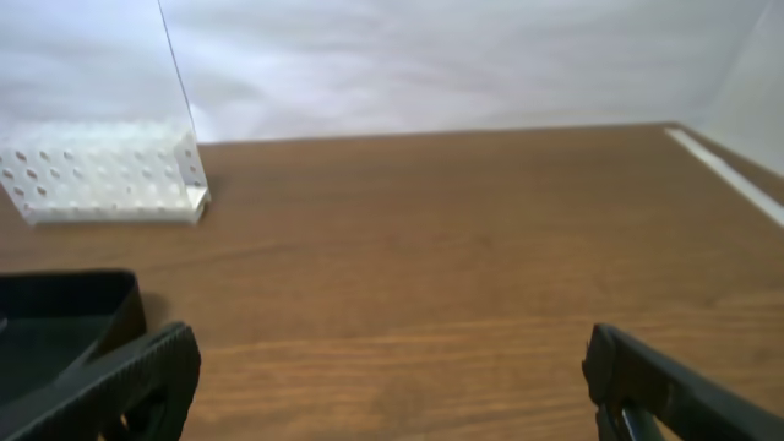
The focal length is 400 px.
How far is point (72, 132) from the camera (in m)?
0.400
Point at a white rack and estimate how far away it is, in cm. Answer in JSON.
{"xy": [88, 172], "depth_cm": 40.1}
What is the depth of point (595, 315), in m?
0.319
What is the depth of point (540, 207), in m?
0.450
